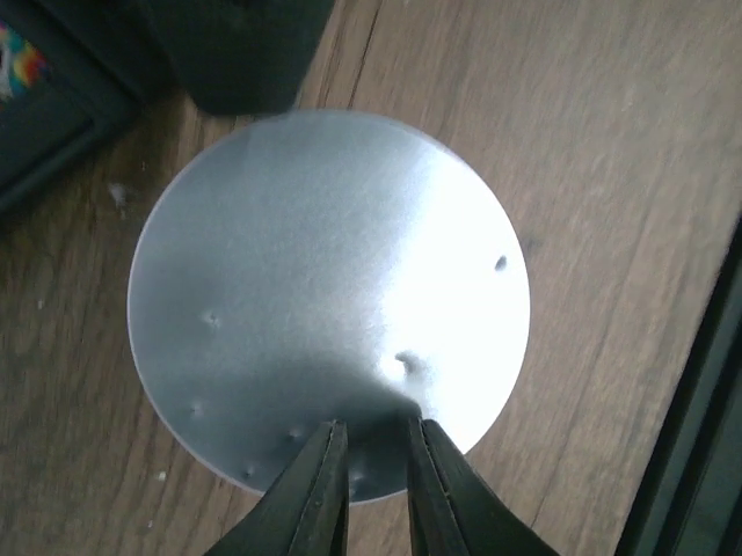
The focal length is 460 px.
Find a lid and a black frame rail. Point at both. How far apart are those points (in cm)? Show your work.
Lid: pixel (331, 307), depth ≈ 9.5 cm
Black frame rail: pixel (696, 463), depth ≈ 21.1 cm
Offset across the image ≈ 17.9 cm
Depth offset = 21.1 − 9.5 = 11.6 cm
Total distance = √(offset across the image² + depth offset²) = √(17.9² + 11.6²) = 21.3 cm
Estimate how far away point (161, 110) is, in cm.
18.6
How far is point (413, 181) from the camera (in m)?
0.093
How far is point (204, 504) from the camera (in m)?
0.207
